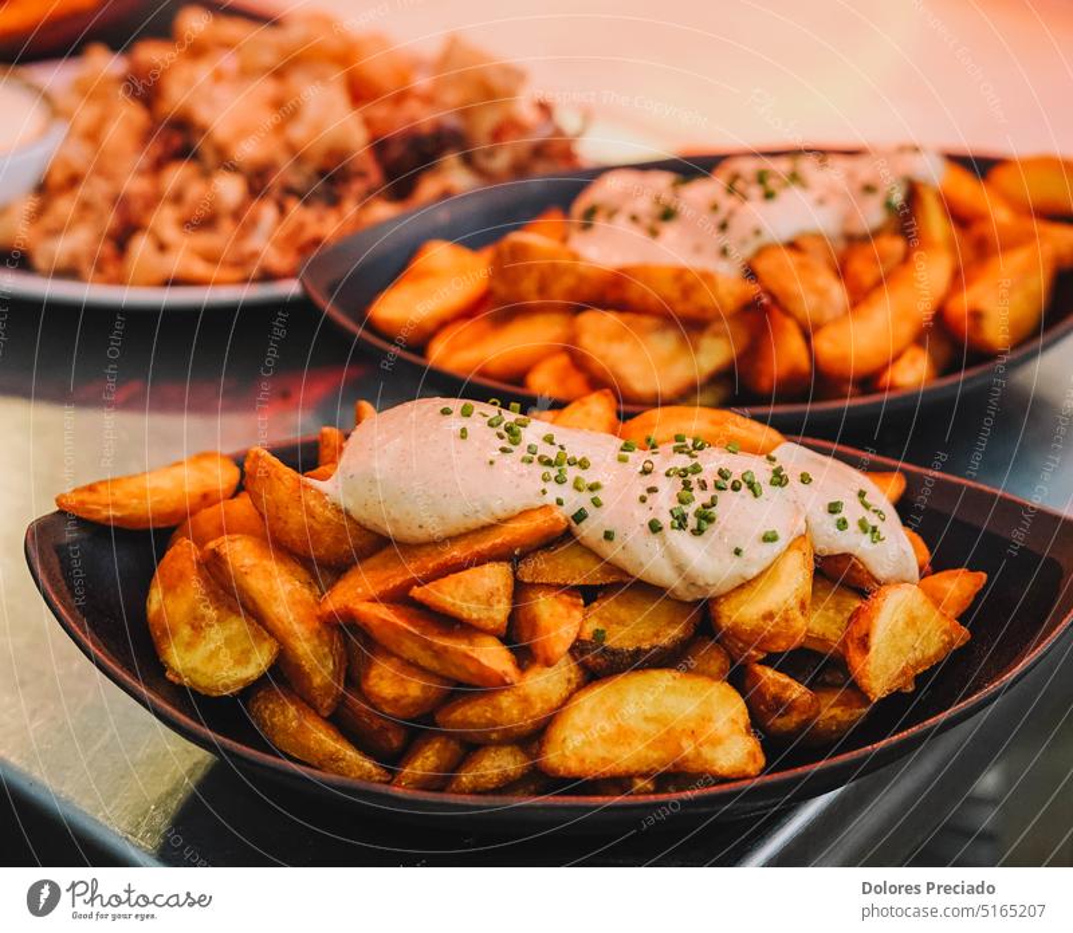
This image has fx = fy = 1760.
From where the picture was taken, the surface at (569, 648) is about 18.3in away.
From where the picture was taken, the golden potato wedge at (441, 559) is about 18.5in away.
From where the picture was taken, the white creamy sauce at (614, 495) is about 18.8in away.
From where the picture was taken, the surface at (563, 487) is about 18.8in away.
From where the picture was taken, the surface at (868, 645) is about 18.3in away.
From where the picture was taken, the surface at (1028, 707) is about 21.2in away.
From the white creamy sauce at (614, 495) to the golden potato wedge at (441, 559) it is 2.0in.
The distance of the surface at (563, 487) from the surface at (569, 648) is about 1.7in.
